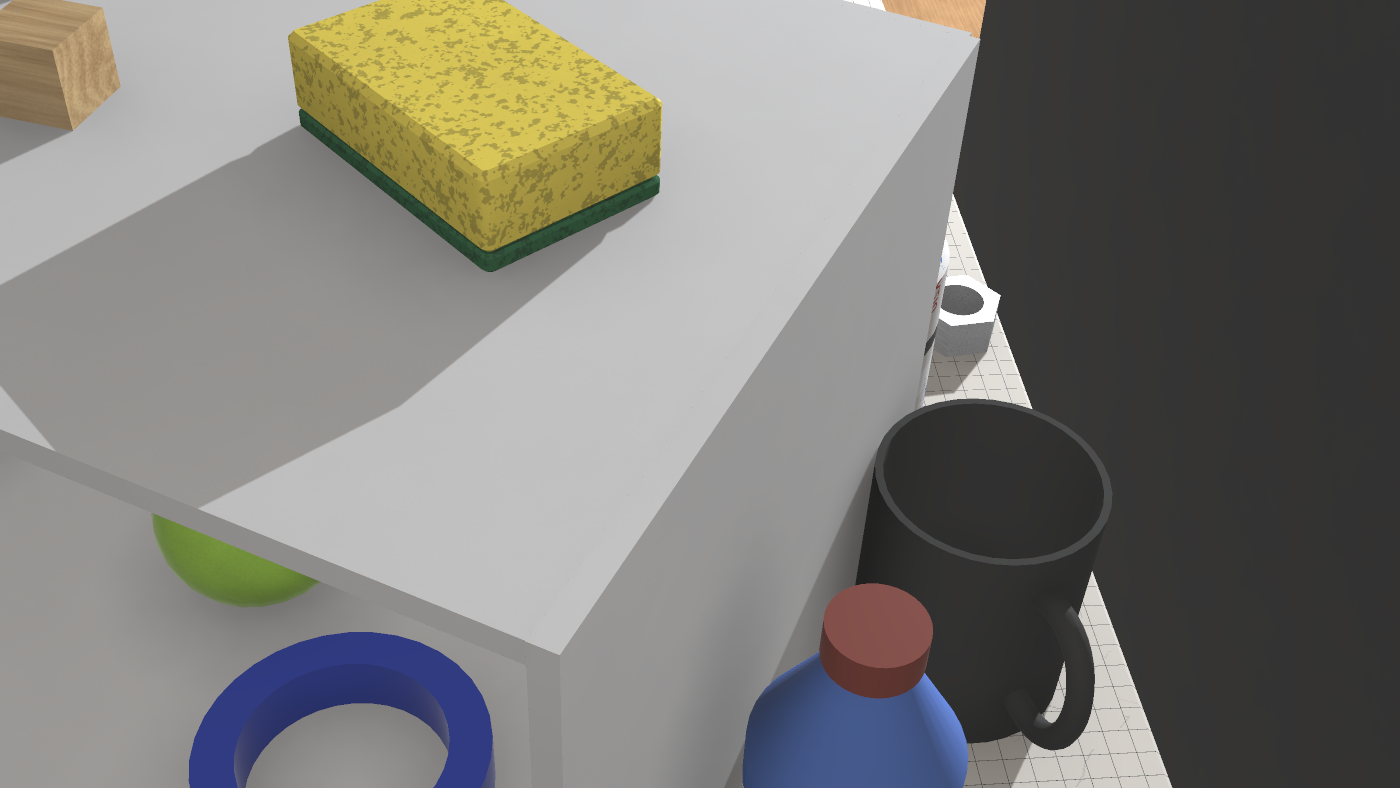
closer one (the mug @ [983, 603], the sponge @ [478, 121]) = sponge
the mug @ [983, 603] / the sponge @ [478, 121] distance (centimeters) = 26.1
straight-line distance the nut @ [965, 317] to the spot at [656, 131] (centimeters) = 37.8
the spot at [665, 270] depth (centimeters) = 43.4
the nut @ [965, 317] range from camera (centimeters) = 79.1
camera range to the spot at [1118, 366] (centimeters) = 144.9
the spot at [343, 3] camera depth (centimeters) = 53.7
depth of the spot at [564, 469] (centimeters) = 37.5
